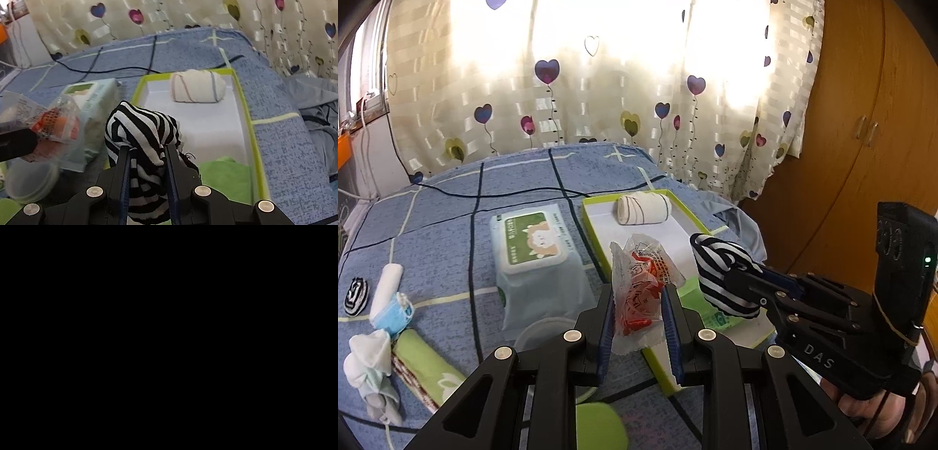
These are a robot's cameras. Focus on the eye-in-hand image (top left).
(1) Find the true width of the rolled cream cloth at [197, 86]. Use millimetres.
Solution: I'd estimate 48 millimetres.
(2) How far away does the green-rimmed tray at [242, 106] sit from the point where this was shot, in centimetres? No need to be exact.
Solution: Its depth is about 24 centimetres.
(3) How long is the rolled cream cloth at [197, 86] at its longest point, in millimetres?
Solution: Roughly 81 millimetres.
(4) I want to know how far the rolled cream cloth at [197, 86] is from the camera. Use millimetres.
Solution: 285 millimetres from the camera.
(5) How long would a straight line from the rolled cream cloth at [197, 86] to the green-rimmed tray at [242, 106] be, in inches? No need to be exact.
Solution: Just about 3 inches.
